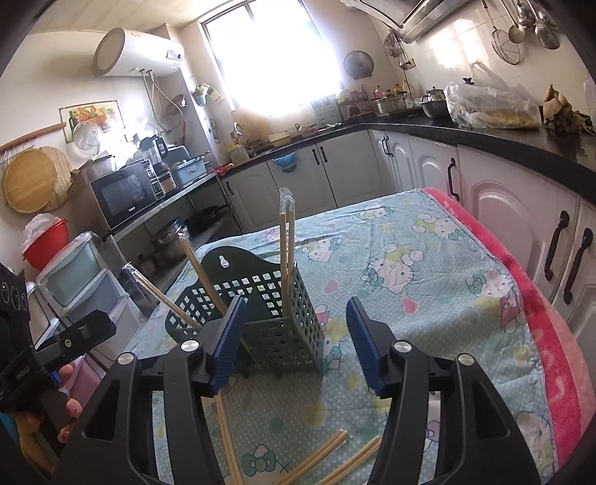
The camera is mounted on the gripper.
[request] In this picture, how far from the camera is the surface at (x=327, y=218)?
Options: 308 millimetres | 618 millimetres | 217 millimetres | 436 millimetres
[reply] 618 millimetres
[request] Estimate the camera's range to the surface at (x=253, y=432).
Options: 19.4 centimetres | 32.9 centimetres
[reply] 19.4 centimetres
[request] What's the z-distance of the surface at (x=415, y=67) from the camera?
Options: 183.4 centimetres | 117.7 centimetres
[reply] 117.7 centimetres
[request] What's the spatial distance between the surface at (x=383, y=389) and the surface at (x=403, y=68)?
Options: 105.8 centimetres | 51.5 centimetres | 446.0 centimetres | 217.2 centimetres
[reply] 217.2 centimetres
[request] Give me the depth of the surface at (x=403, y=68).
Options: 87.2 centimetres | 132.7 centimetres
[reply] 132.7 centimetres
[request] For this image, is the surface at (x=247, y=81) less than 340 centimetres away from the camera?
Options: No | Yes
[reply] Yes
